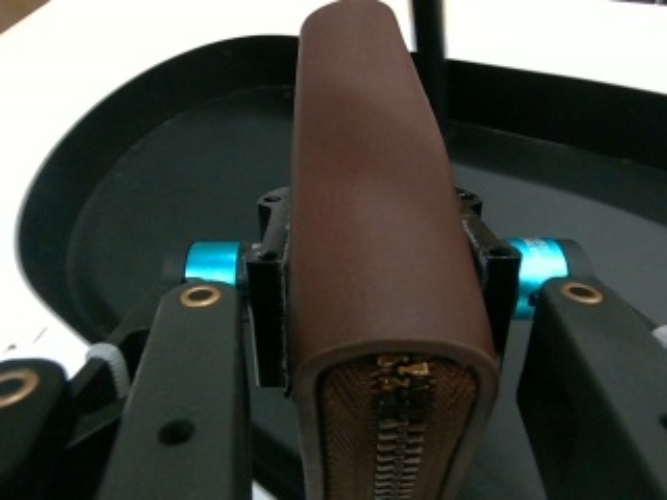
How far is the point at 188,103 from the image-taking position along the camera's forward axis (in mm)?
241

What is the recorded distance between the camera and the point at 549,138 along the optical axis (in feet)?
0.56

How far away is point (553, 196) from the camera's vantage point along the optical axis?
6.35 inches

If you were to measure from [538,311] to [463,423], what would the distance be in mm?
22

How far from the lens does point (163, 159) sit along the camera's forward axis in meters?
0.23

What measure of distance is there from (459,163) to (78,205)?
0.578 feet

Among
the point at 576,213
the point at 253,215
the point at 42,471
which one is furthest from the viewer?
the point at 253,215

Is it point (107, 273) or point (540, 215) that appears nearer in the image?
point (540, 215)

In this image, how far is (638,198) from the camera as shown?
15.2cm

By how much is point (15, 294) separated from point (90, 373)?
0.17 meters

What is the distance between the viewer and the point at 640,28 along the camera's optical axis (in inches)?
8.68

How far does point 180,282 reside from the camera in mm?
83

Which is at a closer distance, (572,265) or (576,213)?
(572,265)

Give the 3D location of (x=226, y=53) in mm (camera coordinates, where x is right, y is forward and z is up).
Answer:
(-53, 224, 98)

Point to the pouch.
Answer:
[378,240]

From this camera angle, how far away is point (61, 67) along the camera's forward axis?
0.32 m

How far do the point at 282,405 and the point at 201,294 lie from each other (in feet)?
0.25

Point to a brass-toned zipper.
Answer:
(399, 438)

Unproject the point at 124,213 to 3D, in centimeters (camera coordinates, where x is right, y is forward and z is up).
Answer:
(-9.8, 21.1, 1.7)
